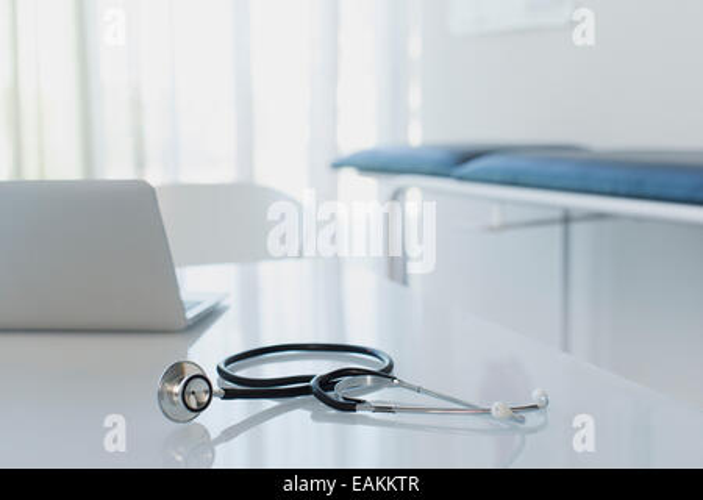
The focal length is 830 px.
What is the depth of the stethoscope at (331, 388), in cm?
59.7
